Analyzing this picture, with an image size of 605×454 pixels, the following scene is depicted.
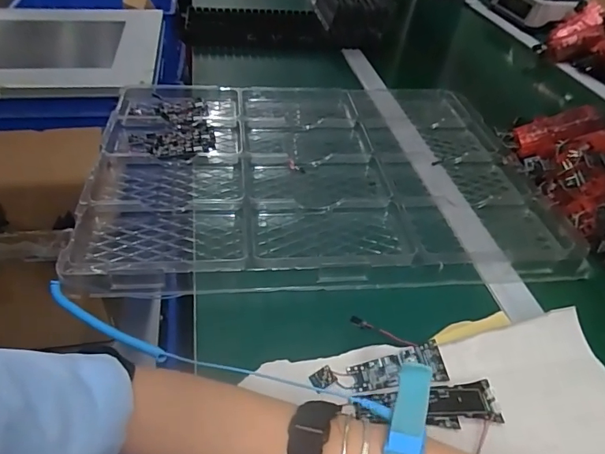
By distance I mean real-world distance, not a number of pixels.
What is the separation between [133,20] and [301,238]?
0.785m

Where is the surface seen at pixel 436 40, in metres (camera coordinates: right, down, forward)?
(0.428, -0.597, 1.478)

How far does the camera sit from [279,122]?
2.220 feet

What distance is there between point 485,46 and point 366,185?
1.037 meters

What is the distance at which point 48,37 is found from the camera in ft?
3.629

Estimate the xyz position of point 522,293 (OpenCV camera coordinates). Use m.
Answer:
(0.231, 0.070, 0.491)

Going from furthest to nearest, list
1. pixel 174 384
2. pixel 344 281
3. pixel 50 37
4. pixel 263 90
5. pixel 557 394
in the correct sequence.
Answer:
1. pixel 50 37
2. pixel 263 90
3. pixel 344 281
4. pixel 557 394
5. pixel 174 384

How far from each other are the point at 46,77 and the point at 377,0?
62.5 cm

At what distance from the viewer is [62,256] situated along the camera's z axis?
0.432 metres

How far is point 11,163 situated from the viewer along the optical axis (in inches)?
30.28

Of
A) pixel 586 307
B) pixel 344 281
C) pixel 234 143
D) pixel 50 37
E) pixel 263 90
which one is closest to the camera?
pixel 344 281

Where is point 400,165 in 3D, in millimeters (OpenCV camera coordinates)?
(134, -85, 633)

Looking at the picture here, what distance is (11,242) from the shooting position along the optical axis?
22.44 inches

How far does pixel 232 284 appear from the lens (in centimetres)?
44.6

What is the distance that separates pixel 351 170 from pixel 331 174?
31 millimetres

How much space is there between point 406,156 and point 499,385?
330mm

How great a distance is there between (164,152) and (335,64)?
467mm

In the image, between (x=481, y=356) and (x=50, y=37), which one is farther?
(x=50, y=37)

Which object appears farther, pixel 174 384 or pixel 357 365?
pixel 357 365

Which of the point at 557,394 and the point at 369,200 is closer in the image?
the point at 557,394

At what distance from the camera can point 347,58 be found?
930 millimetres

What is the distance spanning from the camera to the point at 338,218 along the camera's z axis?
1.760ft

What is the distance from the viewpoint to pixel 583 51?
968mm
